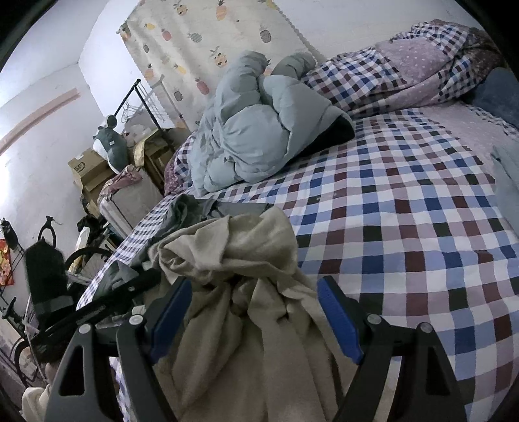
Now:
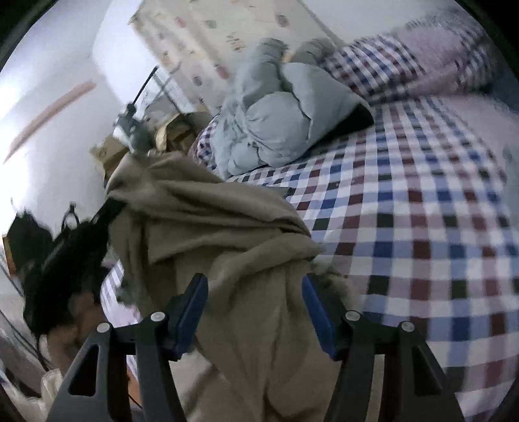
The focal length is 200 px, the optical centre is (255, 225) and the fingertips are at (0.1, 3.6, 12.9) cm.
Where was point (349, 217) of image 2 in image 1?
[332, 231]
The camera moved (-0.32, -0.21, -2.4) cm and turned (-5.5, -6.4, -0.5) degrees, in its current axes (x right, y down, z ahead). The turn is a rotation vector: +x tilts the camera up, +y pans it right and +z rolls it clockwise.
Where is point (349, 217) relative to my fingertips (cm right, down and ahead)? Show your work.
Match in image 1: (332, 231)
Lens distortion: too large to triangulate
Depth by eye ≈ 26.1 cm
Right of the camera ≈ 13.3 cm
Down from the camera ≈ -1.2 cm
From the fingertips = (right, down, depth) - fingertips = (13.3, -1.2, 26.1) - (0.1, 3.6, 12.9) = (13.2, -4.8, 13.2) cm
Would the fingertips close on that exact spot? no
